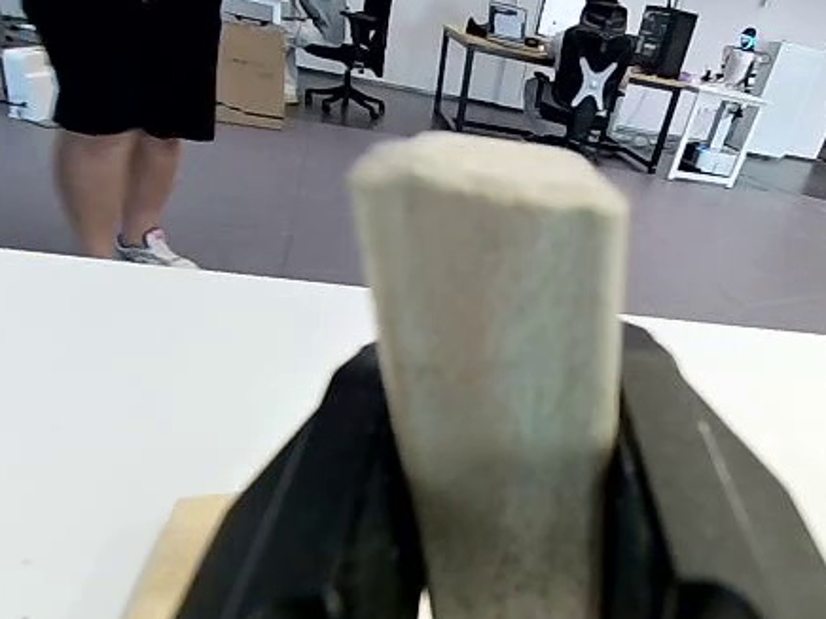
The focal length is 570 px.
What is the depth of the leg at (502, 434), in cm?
6.2
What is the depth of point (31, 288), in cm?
38.9
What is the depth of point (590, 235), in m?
0.054
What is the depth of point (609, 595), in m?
0.069
